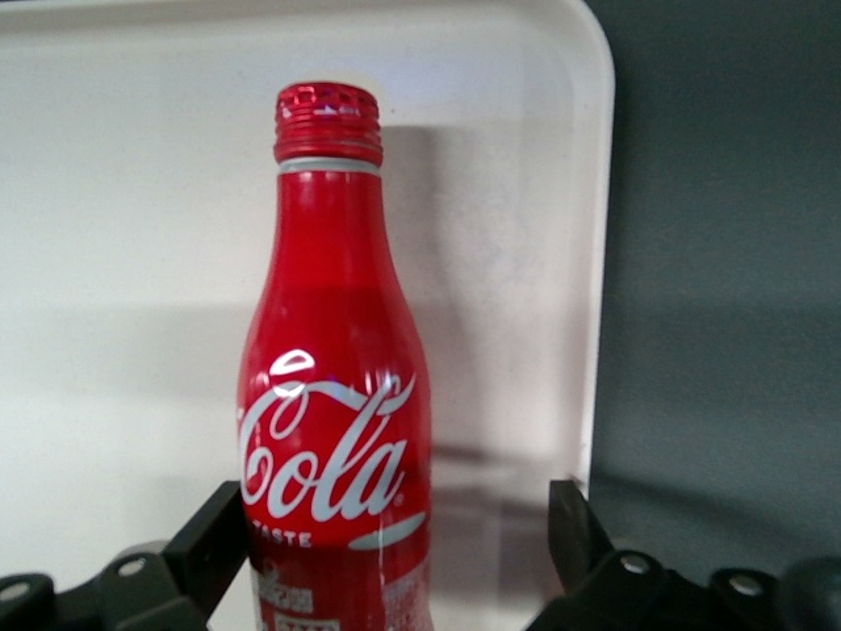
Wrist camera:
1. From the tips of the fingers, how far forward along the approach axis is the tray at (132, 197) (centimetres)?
3.7 cm
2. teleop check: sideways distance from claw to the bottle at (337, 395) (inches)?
Left 0.4 in
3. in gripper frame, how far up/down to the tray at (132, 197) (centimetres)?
Up 9.2 cm
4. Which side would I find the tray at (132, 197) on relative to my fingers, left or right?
Left
